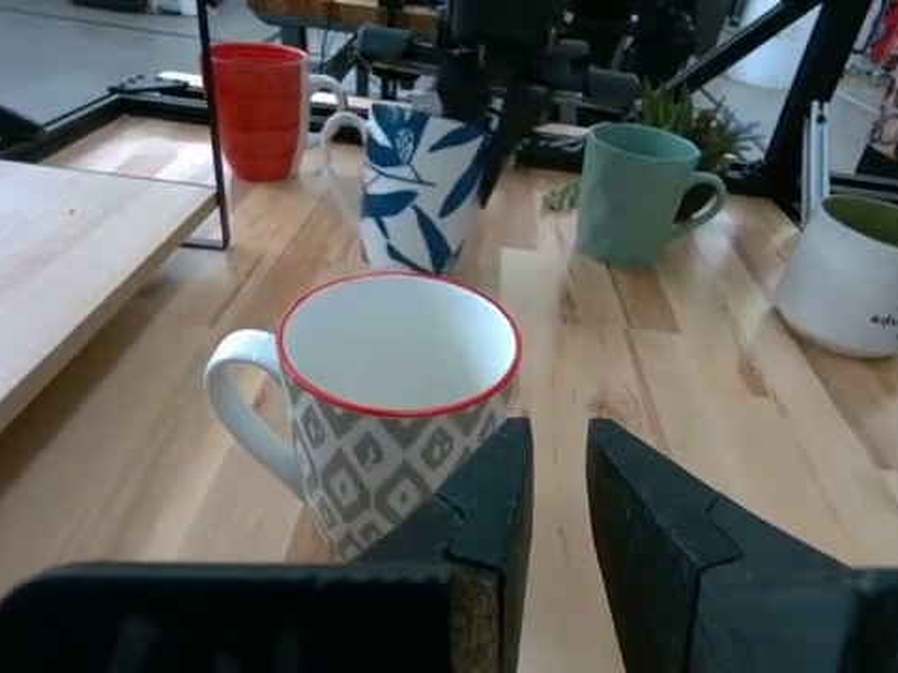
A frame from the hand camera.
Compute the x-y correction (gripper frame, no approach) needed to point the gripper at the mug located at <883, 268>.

Right: 23 centimeters / down: 3 centimeters.

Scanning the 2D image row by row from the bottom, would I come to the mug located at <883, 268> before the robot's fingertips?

No.

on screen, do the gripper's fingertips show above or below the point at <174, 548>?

Above.

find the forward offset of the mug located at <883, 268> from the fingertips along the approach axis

~29 centimeters.

